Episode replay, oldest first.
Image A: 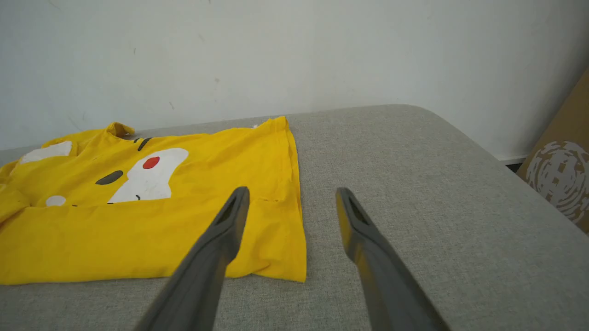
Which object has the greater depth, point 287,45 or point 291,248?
point 287,45
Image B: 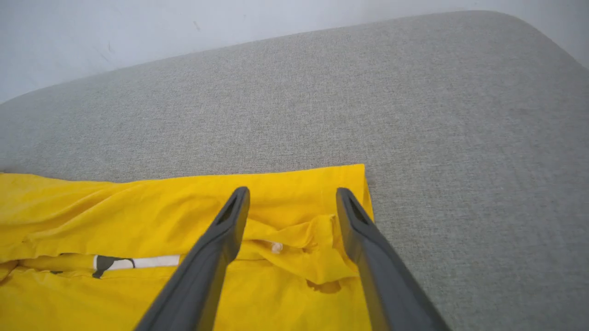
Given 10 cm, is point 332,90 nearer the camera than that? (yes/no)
no
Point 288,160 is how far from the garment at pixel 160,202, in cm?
around 10.7 cm
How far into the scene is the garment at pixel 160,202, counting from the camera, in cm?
around 17.3 cm
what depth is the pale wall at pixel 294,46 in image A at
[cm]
around 48.7 cm
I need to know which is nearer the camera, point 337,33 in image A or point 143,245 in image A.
point 143,245 in image A
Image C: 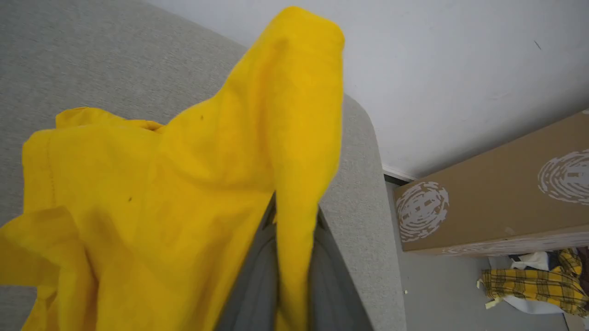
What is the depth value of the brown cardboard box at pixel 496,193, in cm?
around 57.6 cm
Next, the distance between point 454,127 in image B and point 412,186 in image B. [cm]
around 7.5 cm
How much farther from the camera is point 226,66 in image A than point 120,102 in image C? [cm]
28.9 cm
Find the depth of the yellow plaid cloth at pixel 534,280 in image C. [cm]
around 77.0 cm
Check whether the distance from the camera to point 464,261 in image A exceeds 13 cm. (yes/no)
yes
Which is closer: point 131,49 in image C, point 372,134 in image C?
point 131,49 in image C
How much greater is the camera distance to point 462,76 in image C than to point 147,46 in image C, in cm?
around 22.8 cm
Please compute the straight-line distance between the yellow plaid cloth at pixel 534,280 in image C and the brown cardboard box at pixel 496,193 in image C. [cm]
around 52.5 cm
